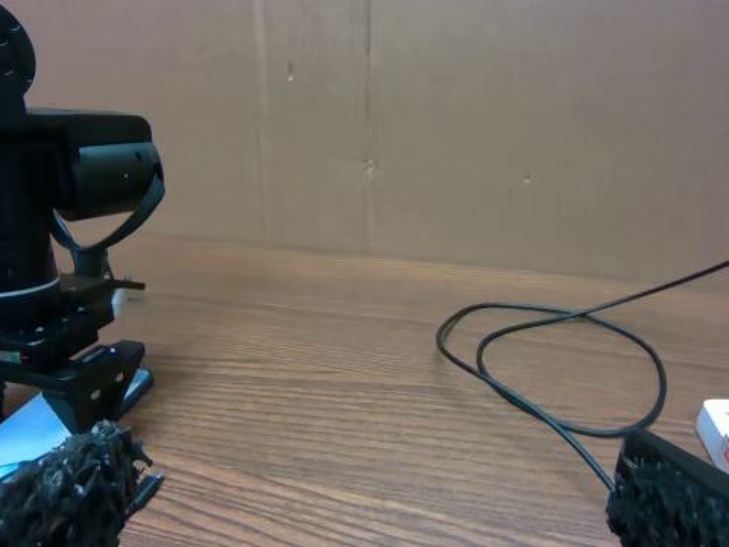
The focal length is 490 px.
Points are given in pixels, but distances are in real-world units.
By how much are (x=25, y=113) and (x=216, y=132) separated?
39.2cm

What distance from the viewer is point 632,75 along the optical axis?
504mm

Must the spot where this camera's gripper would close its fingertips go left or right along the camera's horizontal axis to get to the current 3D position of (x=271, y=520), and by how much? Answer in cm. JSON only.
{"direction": "left", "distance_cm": 5.8}

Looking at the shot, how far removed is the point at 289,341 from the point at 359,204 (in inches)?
9.31

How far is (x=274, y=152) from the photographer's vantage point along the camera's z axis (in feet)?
2.111

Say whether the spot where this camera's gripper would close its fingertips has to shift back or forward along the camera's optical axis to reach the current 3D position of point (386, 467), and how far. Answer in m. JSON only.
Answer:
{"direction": "forward", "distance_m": 0.235}

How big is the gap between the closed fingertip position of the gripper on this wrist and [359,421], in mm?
286

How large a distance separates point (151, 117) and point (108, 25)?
0.398 feet

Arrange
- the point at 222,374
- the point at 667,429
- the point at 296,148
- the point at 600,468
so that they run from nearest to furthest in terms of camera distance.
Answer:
the point at 600,468
the point at 667,429
the point at 222,374
the point at 296,148

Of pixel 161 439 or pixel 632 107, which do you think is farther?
pixel 632 107

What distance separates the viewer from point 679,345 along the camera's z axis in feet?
1.494

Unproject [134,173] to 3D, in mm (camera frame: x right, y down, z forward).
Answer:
(-151, -65, 327)

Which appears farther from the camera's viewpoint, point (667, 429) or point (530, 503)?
point (667, 429)

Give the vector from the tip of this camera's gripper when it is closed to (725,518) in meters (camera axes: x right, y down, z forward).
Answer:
(0.047, -0.001, -0.029)

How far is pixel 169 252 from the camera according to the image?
672mm

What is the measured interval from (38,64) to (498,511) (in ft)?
2.589

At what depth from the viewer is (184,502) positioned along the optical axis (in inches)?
12.14

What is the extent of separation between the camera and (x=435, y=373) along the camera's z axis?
0.424 m

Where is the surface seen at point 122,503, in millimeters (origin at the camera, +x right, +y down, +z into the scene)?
(-45, 43, 92)

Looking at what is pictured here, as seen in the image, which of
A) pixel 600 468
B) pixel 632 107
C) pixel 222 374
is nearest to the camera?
pixel 600 468

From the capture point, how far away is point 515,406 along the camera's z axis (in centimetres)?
38.3

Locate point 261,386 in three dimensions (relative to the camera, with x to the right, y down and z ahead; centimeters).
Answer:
(-8.4, 9.3, 41.0)

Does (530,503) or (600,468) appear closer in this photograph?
(530,503)

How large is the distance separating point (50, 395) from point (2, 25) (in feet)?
0.666

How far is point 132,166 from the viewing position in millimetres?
325

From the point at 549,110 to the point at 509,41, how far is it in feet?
0.280

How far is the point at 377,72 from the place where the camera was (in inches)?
22.52
